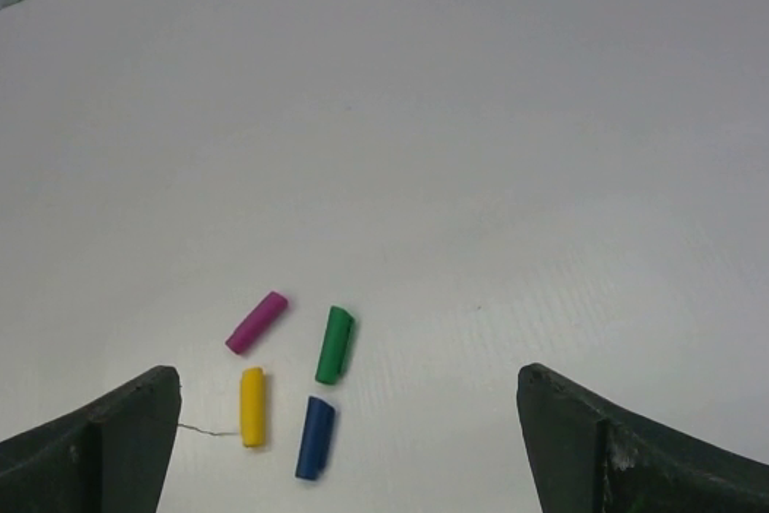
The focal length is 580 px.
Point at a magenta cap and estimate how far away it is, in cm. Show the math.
Location: (259, 320)
Edges: (231, 350), (283, 295)
Apparent size = √((283 − 231)² + (350 − 295)²) = 76 px
Physical size ≈ 4.3 cm
Distance from the camera = focal length × physical size ÷ apparent size = 580 × 4.3 ÷ 76 = 32.8 cm
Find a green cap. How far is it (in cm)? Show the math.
Location: (337, 347)
Edges: (327, 385), (344, 308)
Apparent size = √((344 − 327)² + (385 − 308)²) = 79 px
Physical size ≈ 4.2 cm
Distance from the camera = focal length × physical size ÷ apparent size = 580 × 4.2 ÷ 79 = 30.8 cm
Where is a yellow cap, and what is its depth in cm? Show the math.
Location: (253, 405)
Edges: (252, 369), (252, 447)
Apparent size = 447 − 369 = 78 px
Physical size ≈ 4.2 cm
Distance from the camera = focal length × physical size ÷ apparent size = 580 × 4.2 ÷ 78 = 31.2 cm
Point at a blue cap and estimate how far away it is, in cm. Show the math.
Location: (314, 436)
Edges: (309, 479), (324, 400)
Apparent size = √((324 − 309)² + (479 − 400)²) = 80 px
Physical size ≈ 4.0 cm
Distance from the camera = focal length × physical size ÷ apparent size = 580 × 4.0 ÷ 80 = 29.0 cm
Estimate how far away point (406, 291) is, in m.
0.315
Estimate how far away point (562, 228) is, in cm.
30.4
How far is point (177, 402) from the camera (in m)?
0.148
